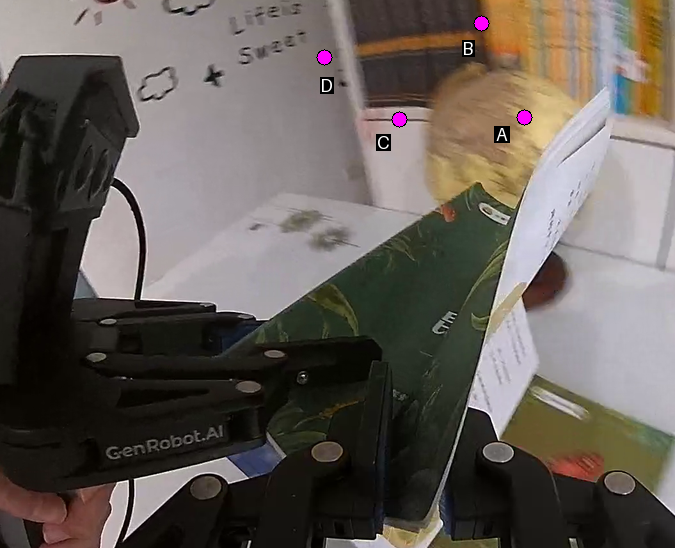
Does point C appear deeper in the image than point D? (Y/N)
N
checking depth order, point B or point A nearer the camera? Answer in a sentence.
Weighing point B against point A for camera distance, the nearer is point A.
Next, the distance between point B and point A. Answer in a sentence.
Measured point to point, point B and point A are 24.4 cm apart.
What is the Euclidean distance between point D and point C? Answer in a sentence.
In the real scene, point D and point C are separated by 159.1 cm, point to point.
